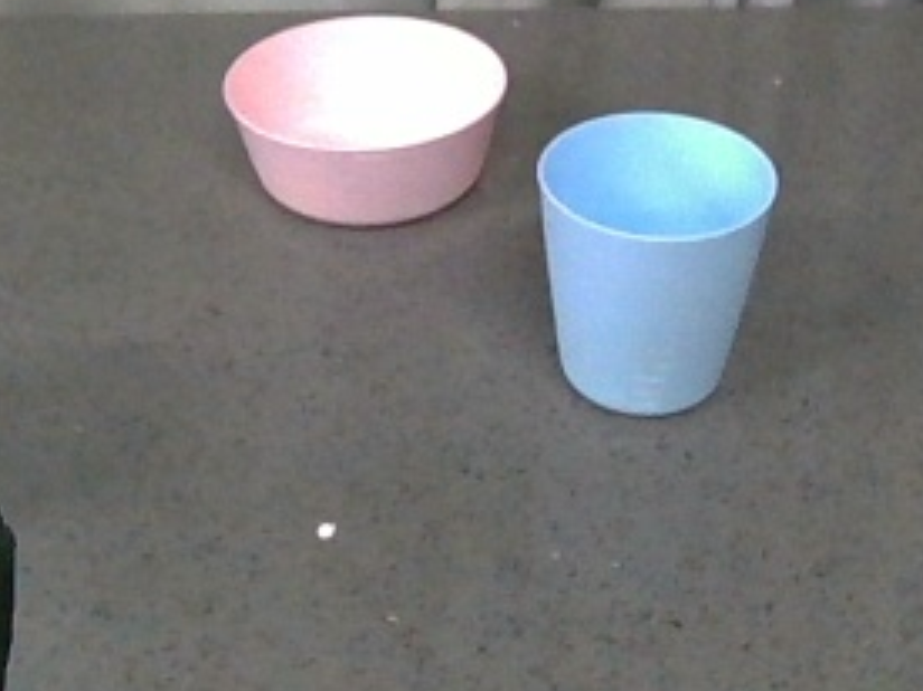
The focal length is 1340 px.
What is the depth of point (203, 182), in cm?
59.2
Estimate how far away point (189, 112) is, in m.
0.648
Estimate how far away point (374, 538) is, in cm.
41.1
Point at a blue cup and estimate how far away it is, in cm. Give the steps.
Pixel: (656, 199)
Edge pixels: (595, 401), (675, 114)
Size in pixels = sqrt((675 - 595)^2 + (401 - 114)^2) = 298 px
Actual size: about 10.3 cm
Distance from the camera = focal length * actual size / size in pixels = 1340 * 10.3 / 298 = 46.3 cm
